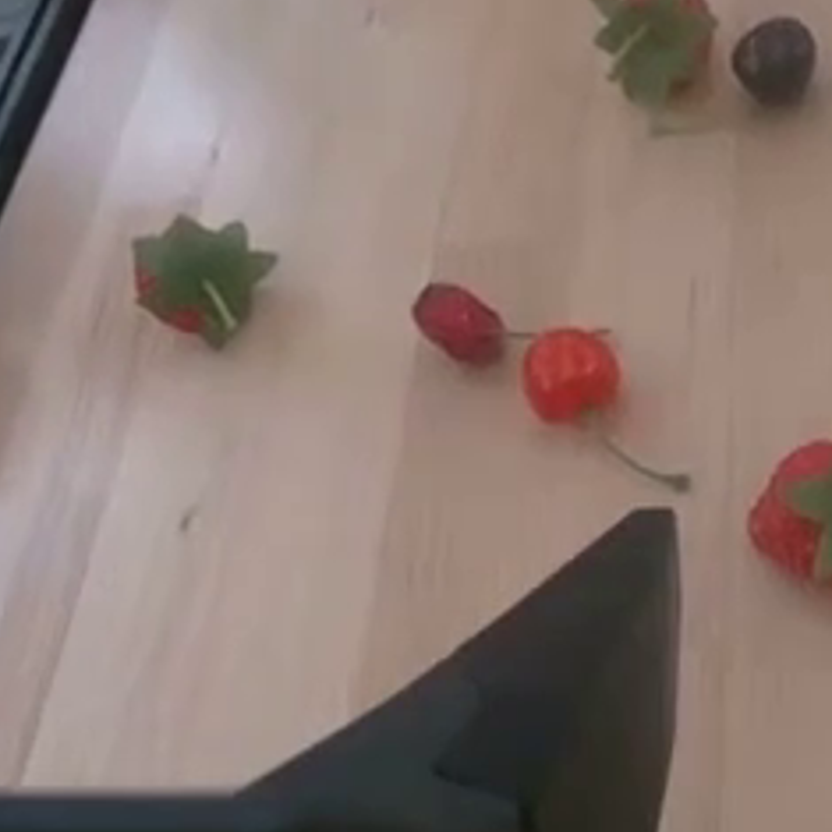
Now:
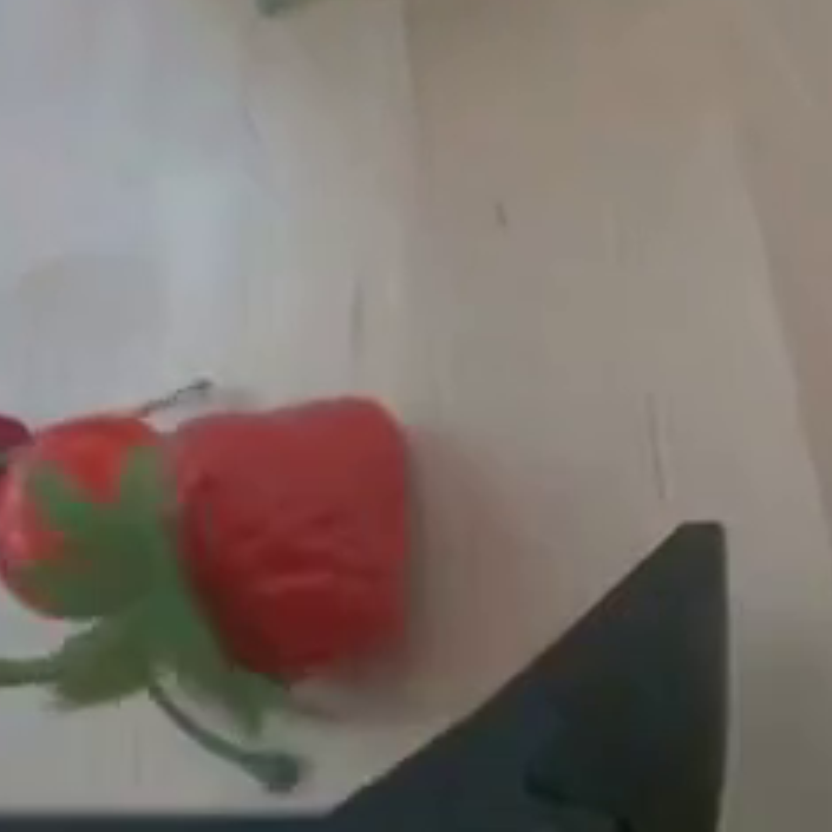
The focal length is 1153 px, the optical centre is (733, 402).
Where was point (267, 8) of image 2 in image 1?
[653, 133]
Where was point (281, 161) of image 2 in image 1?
[654, 216]
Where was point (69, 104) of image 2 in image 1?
[520, 154]
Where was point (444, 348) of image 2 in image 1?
[739, 328]
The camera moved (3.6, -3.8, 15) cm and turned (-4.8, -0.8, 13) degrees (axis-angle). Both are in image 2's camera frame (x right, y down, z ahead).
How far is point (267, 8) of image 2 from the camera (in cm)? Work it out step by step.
Same point in image 1: (653, 133)
Lens distortion: small
Without the rotation = (653, 133) rotated by (4.8, 0.8, -13) degrees = (597, 54)
Disparity in x = 597 − 267 = 330 px
Pixels from centre = 597 − 733 = -136 px
Depth = (focal length × move right − pixels from centre × move ahead) / disparity = (1153 × 3.6 − (-136) × 15) / 330 = (4150.8 − (-2040)) / 330 = 6190.8 / 330 = 18.8 cm
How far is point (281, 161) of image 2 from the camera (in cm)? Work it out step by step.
Same point in image 1: (654, 216)
Lens distortion: small
Without the rotation = (654, 216) rotated by (4.8, 0.8, -13) degrees = (617, 138)
Disparity in x = 617 − 281 = 336 px
Pixels from centre = 617 − 733 = -116 px
Depth = (focal length × move right − pixels from centre × move ahead) / disparity = (1153 × 3.6 − (-116) × 15) / 336 = (4150.8 − (-1740)) / 336 = 5890.8 / 336 = 17.5 cm
